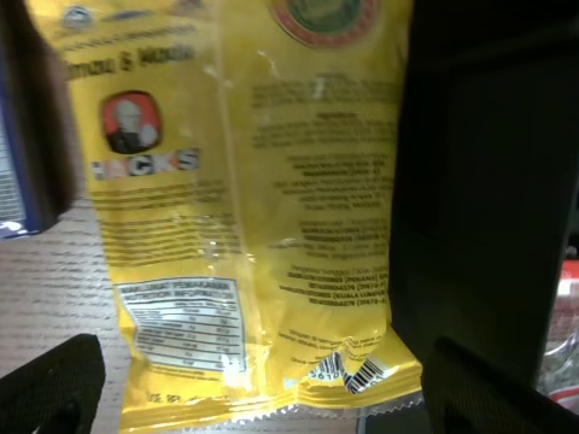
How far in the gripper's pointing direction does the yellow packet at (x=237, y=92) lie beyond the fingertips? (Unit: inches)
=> I'd say 1.2 in.
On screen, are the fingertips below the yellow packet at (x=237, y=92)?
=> Yes.
